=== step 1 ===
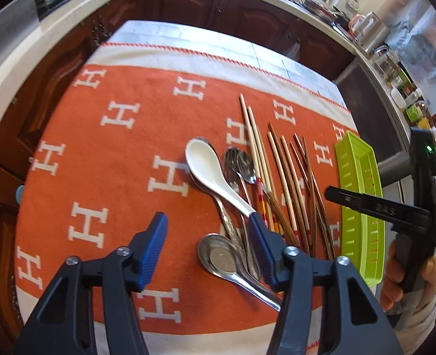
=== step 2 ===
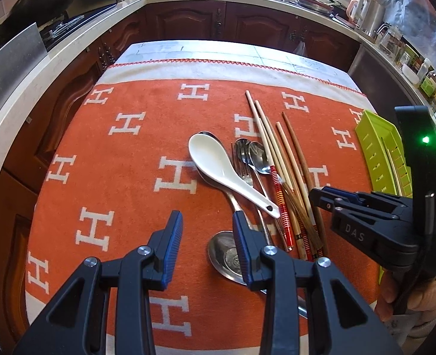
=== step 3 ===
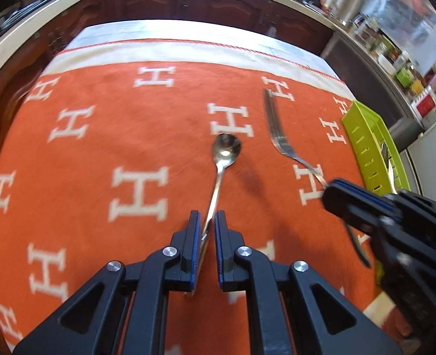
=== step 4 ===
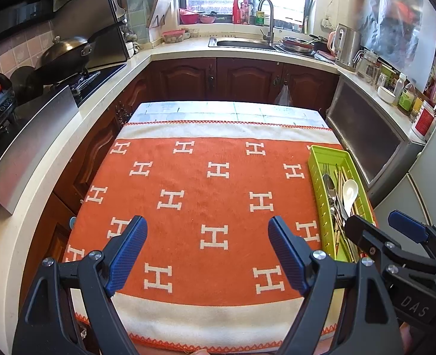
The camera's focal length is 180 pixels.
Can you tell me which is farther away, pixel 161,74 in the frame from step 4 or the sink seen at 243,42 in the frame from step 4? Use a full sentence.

Of pixel 161,74 in the frame from step 4 and the sink seen at 243,42 in the frame from step 4, the camera is farther from the sink seen at 243,42 in the frame from step 4.

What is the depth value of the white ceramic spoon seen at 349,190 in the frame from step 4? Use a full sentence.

The depth of the white ceramic spoon seen at 349,190 in the frame from step 4 is 0.334 m.

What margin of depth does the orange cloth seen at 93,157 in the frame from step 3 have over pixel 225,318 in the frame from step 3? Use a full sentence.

Seen from the camera, the orange cloth seen at 93,157 in the frame from step 3 lies further off than pixel 225,318 in the frame from step 3 by about 0.023 m.

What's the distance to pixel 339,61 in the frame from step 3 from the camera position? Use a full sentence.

The range from the camera to pixel 339,61 in the frame from step 3 is 0.643 m.

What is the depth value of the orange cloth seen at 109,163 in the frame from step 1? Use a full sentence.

The scene depth at the orange cloth seen at 109,163 in the frame from step 1 is 0.186 m.

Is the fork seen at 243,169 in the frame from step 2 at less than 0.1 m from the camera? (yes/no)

no

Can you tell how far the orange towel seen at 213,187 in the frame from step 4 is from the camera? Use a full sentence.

The distance from the camera to the orange towel seen at 213,187 in the frame from step 4 is 0.365 m.

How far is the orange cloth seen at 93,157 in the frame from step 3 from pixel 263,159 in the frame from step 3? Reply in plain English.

Straight-line distance, the orange cloth seen at 93,157 in the frame from step 3 to pixel 263,159 in the frame from step 3: 0.160 m.

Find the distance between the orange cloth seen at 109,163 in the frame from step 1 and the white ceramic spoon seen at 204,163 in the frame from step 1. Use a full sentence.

A straight line from the orange cloth seen at 109,163 in the frame from step 1 to the white ceramic spoon seen at 204,163 in the frame from step 1 would be 0.112 m long.

